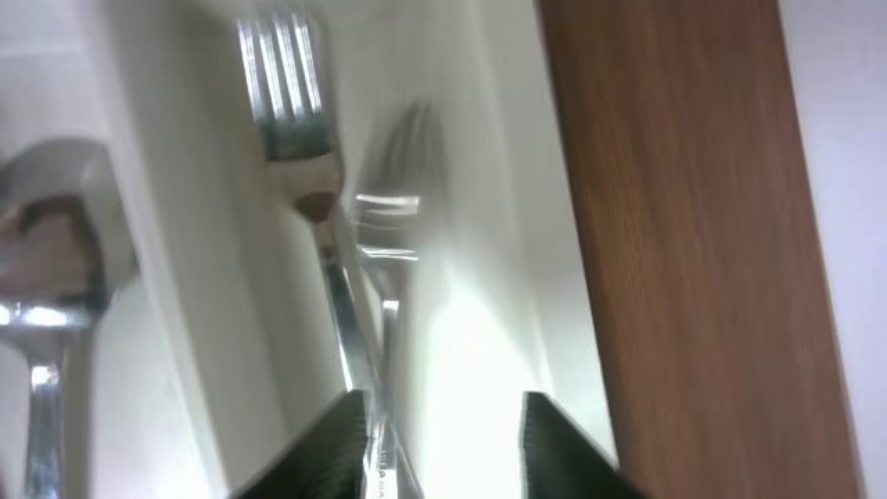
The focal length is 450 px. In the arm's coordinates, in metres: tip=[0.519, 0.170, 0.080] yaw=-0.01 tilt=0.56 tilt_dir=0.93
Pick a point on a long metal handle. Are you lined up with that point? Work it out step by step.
Long metal handle: at (45, 470)
Where the gripper would land: (367, 342)
Gap right in the image ≈ -0.101 m
Gap up in the image ≈ -0.036 m
Image right, in the arm's axes = (cos(yaw), sin(yaw)) = (cos(-0.01), sin(-0.01)) = (1.000, -0.010)
Image up, in the arm's axes = (-sin(yaw), cos(yaw)) = (0.010, 1.000)
Move = gap right * image right + gap up * image up = -0.101 * (1.000, -0.010) + (-0.036) * (0.010, 1.000) = (-0.101, -0.035) m
New position = tip + move = (0.519, 0.170) + (-0.101, -0.035) = (0.418, 0.135) m
Length of the move = sqrt((-0.101)^2 + (-0.035)^2) = 0.107 m
Lined up (within 0.02 m)? 0.107 >= 0.02, so no
